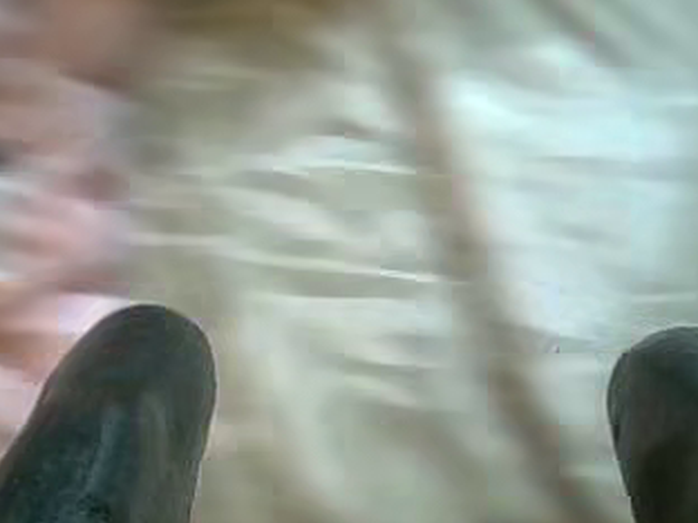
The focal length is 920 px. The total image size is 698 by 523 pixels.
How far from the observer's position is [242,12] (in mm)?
347

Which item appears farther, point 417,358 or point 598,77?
point 598,77

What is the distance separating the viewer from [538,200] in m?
0.340

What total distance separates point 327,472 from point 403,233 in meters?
0.091

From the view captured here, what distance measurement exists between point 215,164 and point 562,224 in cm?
12.9

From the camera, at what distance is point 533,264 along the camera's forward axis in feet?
1.082

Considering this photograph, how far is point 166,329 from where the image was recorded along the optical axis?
3.80 inches

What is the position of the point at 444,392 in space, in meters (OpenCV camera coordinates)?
(0.032, 0.045, 0.311)

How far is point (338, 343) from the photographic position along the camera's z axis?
31.5 centimetres

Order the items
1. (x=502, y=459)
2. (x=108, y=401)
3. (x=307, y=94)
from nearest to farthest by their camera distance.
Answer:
(x=108, y=401)
(x=502, y=459)
(x=307, y=94)

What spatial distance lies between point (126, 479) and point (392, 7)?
1.064ft

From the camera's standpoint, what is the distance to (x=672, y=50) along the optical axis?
0.366 metres

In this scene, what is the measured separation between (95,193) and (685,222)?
8.41 inches

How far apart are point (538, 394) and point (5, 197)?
0.191 meters

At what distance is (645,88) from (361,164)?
11.7 cm

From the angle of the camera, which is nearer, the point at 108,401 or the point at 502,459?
the point at 108,401

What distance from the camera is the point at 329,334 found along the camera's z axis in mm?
316

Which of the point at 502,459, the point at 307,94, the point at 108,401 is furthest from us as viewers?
the point at 307,94

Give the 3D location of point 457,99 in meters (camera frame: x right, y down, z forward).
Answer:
(0.041, -0.062, 0.354)

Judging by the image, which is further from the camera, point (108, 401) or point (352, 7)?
point (352, 7)

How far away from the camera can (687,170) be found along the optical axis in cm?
34.6

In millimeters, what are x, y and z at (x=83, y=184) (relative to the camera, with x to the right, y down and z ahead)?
(-91, -26, 311)

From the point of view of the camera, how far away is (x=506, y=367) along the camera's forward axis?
315mm
